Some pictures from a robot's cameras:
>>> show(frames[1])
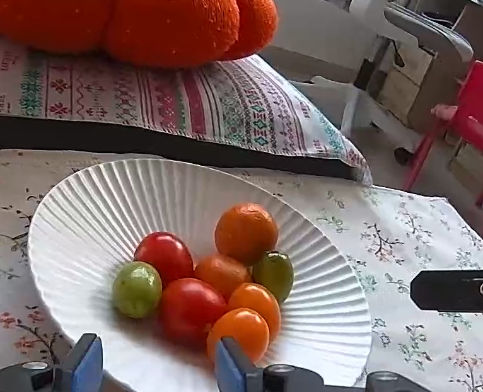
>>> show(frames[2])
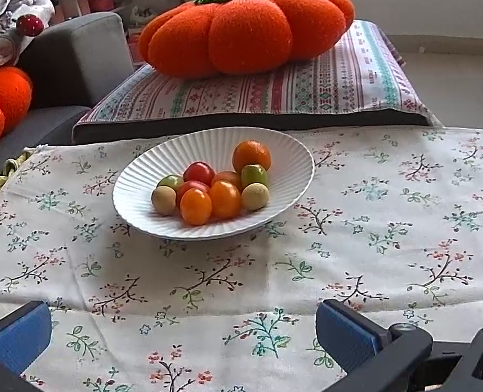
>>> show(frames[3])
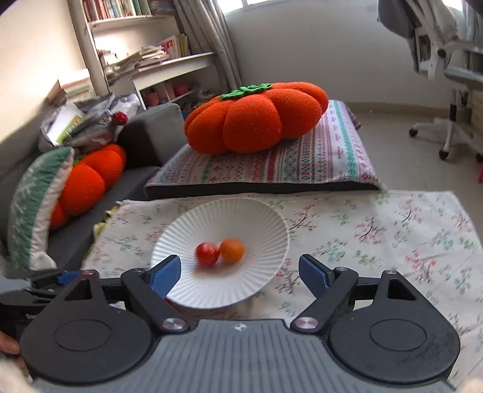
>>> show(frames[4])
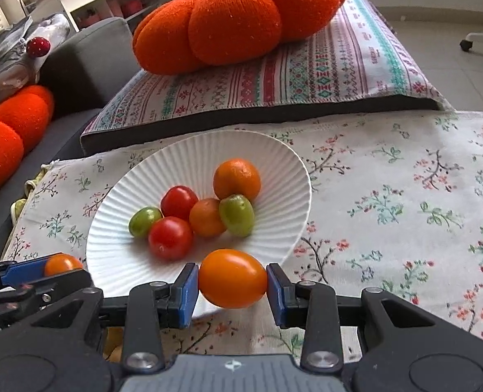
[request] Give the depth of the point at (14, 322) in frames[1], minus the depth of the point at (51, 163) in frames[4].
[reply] -230 millimeters
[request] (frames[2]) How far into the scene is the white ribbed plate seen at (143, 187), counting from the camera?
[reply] 448 millimeters
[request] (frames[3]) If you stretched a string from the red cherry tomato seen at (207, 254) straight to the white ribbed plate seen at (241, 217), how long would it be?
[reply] 94 millimeters
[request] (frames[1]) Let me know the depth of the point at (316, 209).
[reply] 462 millimeters
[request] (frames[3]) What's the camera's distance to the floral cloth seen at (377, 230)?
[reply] 313 millimeters
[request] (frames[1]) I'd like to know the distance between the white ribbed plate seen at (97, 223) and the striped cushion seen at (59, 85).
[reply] 163 millimeters
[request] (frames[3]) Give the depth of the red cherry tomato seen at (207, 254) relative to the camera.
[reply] 321 millimeters
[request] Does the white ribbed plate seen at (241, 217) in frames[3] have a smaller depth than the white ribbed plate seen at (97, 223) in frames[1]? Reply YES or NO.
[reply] NO
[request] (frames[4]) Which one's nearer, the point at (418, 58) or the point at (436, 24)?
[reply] The point at (418, 58)
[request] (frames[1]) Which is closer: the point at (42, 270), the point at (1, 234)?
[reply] The point at (42, 270)
